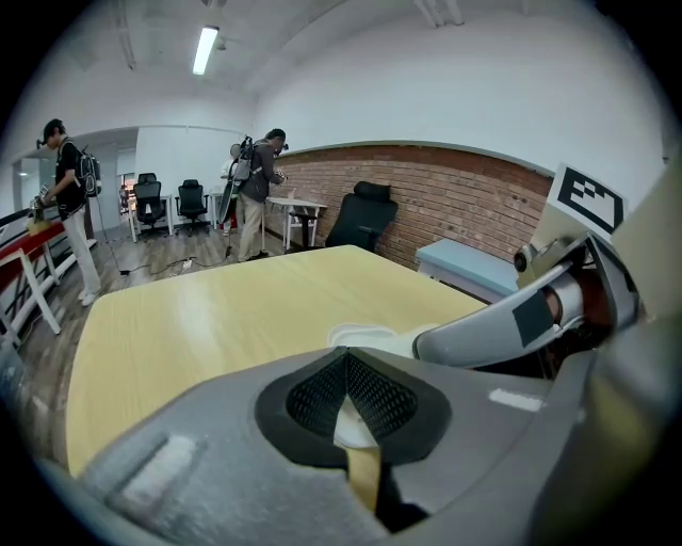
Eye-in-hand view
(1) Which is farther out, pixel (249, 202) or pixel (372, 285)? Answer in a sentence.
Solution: Of the pair pixel (249, 202) and pixel (372, 285), the one farther out is pixel (249, 202).
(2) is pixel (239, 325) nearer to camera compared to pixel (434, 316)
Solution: yes
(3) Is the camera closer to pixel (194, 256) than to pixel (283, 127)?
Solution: yes
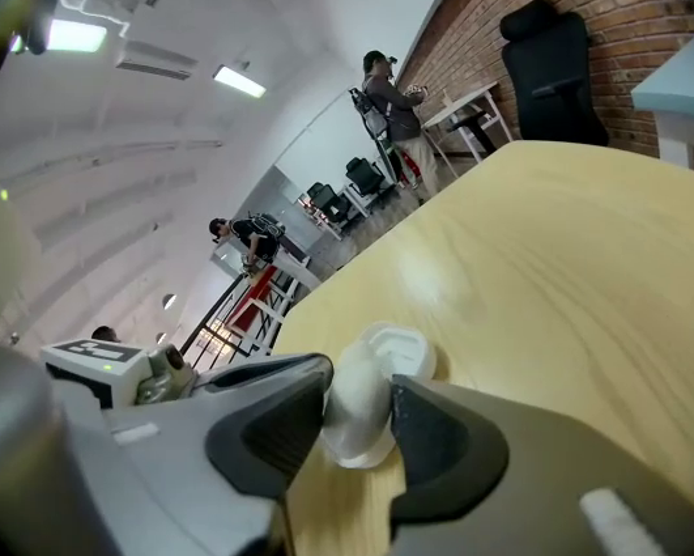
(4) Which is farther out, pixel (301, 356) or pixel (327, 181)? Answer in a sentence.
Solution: Of the pair pixel (301, 356) and pixel (327, 181), the one farther out is pixel (327, 181).
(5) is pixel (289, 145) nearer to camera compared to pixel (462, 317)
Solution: no
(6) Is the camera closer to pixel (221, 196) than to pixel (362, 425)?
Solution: no
